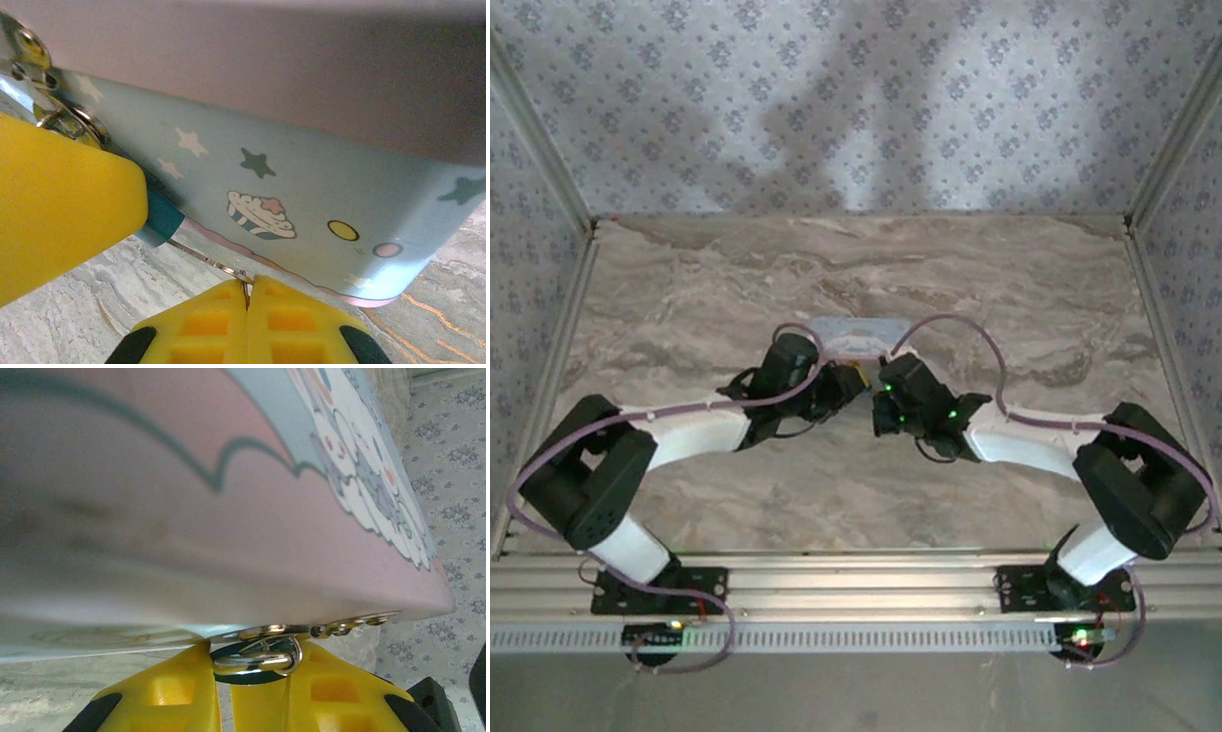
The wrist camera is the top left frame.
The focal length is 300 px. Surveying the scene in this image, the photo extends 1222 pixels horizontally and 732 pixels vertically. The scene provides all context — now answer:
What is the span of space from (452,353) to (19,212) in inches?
6.07

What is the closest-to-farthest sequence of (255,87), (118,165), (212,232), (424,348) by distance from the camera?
(255,87) < (118,165) < (212,232) < (424,348)

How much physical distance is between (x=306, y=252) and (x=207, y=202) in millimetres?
27

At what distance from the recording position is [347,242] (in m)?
0.060

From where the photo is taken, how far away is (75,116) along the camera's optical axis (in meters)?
0.068

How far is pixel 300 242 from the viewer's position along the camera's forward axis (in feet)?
0.227

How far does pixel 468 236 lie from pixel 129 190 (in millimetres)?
139

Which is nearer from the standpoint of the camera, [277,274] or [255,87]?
[255,87]

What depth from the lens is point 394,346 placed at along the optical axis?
0.408 feet

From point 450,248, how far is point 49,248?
14.7 centimetres

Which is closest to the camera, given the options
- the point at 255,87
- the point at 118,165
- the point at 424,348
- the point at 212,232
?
the point at 255,87

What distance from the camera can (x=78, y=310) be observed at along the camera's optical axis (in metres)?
0.165

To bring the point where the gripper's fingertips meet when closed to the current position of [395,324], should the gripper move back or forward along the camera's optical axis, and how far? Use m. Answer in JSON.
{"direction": "forward", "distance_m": 0.033}

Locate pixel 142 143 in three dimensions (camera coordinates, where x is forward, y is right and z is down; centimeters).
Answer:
(6.7, -2.3, -0.9)

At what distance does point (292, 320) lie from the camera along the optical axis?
7.3 centimetres

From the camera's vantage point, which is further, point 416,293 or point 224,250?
point 224,250

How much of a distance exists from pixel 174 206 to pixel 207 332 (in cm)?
3.4

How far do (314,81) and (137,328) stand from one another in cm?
6.1

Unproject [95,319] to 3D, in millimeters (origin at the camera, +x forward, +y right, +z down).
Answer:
(161, -82, 76)

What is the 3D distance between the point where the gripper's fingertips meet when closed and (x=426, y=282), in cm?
8.5

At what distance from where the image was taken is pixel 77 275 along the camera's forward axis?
171mm

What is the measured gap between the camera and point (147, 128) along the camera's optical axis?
2.43 inches

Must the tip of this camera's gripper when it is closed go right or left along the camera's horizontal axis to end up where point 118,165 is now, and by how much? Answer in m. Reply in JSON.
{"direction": "left", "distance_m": 0.028}

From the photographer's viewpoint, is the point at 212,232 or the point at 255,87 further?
the point at 212,232

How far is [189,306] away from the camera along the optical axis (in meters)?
0.074

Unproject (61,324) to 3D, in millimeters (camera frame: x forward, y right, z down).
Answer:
(166, -103, 80)

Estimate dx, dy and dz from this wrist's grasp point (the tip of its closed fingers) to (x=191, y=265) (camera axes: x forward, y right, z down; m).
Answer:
(0.062, -0.028, 0.008)
